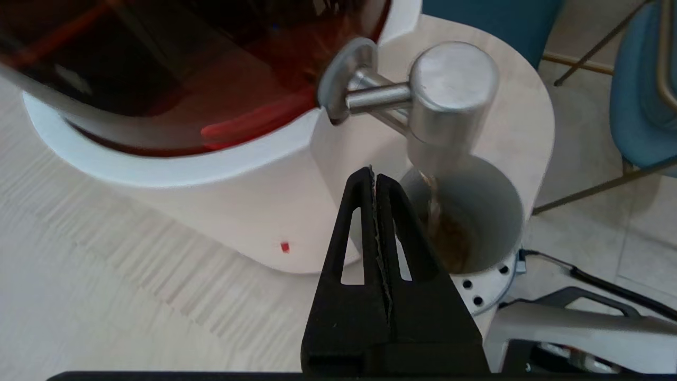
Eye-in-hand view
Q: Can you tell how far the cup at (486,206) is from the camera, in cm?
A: 23.1 centimetres.
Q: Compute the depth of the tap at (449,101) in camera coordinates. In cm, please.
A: 9.5 centimetres.
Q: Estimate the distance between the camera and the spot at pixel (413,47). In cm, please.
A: 43.8 centimetres.
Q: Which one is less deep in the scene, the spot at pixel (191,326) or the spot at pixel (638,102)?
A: The spot at pixel (191,326).
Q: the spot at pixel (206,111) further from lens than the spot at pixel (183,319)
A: No.
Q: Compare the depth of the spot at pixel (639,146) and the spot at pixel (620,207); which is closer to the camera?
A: The spot at pixel (639,146).
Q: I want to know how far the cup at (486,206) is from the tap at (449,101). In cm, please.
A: 15.6 centimetres.
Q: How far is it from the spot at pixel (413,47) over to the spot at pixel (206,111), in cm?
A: 37.8 centimetres.
